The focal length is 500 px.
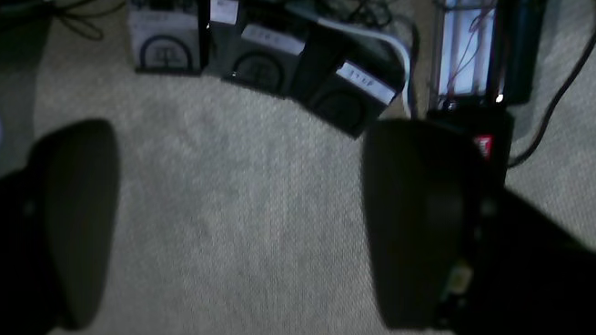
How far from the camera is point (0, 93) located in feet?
2.19

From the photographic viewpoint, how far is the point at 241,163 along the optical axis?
2.321 feet

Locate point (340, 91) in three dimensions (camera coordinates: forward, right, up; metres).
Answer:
(0.632, 0.052, 0.095)

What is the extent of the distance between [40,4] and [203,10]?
21.6 centimetres

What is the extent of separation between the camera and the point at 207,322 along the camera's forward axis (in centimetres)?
82.9

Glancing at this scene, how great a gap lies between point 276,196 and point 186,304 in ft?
0.85

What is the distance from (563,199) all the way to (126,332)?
0.73 m

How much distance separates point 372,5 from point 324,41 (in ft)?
0.24

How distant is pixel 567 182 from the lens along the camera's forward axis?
741 millimetres

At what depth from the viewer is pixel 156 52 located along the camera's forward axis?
0.61m

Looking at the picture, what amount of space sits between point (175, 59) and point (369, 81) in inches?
9.67

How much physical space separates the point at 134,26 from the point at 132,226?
0.31 m

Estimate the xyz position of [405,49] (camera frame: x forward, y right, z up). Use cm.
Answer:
(63.2, 13.1, 14.6)

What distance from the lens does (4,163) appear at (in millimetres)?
715

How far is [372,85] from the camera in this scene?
62.6cm

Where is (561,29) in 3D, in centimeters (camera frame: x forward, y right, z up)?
(65.4, 32.7, 17.2)

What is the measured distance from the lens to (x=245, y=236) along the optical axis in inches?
29.80

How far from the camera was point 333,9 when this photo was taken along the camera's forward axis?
2.024 feet
